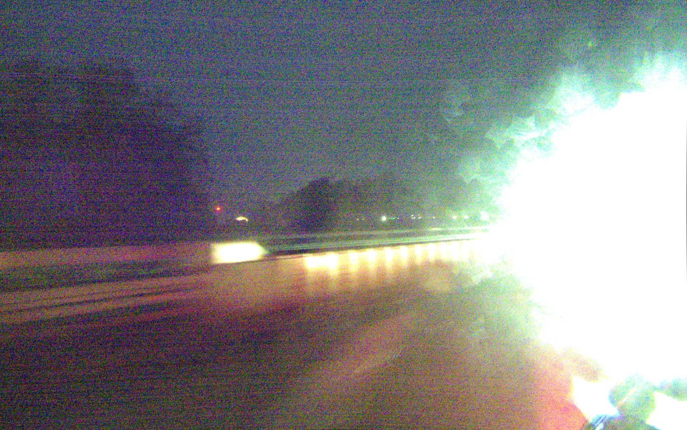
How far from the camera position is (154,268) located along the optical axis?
6.11 meters

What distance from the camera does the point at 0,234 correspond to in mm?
21395

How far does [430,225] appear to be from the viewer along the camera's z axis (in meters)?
19.7

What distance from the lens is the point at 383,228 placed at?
63.5ft

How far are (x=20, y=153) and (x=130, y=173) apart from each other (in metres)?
13.9

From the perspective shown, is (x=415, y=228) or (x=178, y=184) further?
(x=178, y=184)

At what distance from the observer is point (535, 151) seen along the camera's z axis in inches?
476

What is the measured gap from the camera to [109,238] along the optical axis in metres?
26.1

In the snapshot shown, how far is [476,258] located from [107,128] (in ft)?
113

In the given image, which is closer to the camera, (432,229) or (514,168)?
(514,168)

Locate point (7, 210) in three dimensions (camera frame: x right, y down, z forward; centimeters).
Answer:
(-1842, -2, 1975)

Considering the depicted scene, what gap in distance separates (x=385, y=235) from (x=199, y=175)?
38626 millimetres

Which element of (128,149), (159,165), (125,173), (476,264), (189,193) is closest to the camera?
(476,264)

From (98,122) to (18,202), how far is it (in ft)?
38.3

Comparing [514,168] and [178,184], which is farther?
[178,184]

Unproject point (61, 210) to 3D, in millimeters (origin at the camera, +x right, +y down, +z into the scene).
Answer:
(-15808, -14, 20258)

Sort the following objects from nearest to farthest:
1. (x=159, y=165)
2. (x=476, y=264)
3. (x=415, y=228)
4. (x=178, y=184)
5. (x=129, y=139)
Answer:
1. (x=476, y=264)
2. (x=415, y=228)
3. (x=129, y=139)
4. (x=159, y=165)
5. (x=178, y=184)

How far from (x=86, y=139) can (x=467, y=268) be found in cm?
3827

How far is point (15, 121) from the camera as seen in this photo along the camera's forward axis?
20793 millimetres

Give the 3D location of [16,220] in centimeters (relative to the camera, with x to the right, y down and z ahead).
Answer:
(-1987, 56, 2194)

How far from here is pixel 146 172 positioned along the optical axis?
38381mm

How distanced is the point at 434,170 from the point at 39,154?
25.9 metres

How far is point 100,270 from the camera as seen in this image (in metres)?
4.27
